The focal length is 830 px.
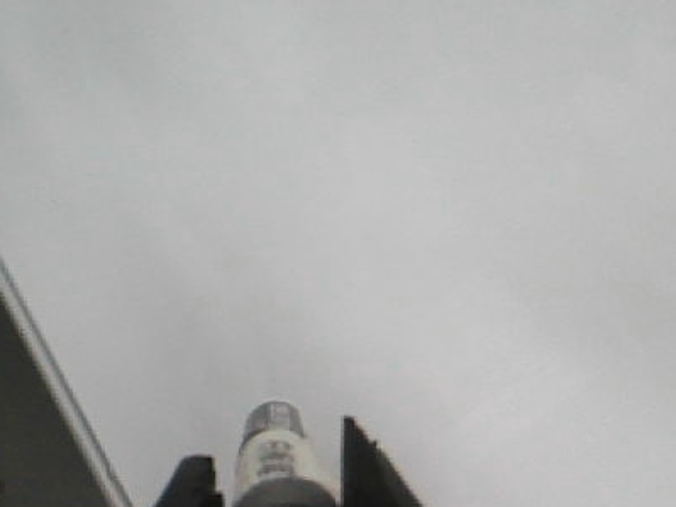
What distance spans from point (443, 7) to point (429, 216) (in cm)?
7.6

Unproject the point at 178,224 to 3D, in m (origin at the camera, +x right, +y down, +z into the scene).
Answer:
(-0.078, -0.014, 0.400)

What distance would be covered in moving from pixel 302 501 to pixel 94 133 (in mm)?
380

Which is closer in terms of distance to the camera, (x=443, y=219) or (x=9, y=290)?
(x=443, y=219)

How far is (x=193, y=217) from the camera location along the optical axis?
0.394 meters

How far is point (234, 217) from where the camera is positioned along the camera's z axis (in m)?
0.379

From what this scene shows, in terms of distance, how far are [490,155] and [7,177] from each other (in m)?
0.312

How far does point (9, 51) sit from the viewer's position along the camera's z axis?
48.4cm

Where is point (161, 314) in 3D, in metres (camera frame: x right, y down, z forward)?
(-0.087, 0.030, 0.404)

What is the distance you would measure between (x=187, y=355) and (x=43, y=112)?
0.176m

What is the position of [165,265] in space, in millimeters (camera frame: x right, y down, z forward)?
(-85, 6, 404)

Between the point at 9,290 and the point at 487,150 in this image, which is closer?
the point at 487,150

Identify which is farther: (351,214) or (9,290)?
(9,290)

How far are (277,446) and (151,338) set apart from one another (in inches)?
11.91

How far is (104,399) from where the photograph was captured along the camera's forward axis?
42.9cm

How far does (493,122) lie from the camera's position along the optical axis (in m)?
0.301

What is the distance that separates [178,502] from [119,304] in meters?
0.343

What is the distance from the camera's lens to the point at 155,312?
16.04 inches

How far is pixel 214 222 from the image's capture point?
387 mm

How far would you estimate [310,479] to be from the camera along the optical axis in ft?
0.345

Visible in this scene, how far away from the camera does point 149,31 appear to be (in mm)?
416
